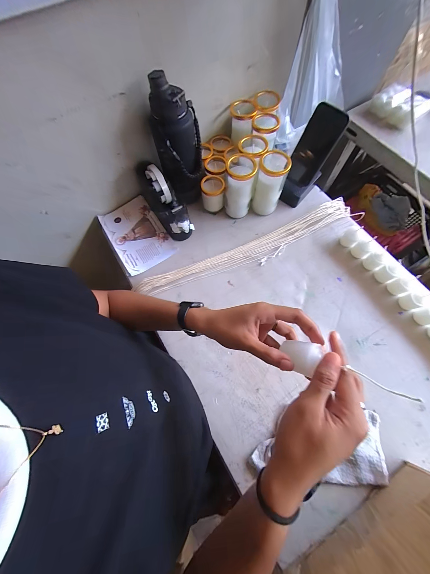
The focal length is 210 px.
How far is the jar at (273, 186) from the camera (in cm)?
53.4
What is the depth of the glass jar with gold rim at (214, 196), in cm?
56.4
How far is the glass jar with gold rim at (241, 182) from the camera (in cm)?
53.1
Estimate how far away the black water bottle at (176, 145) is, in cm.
49.9
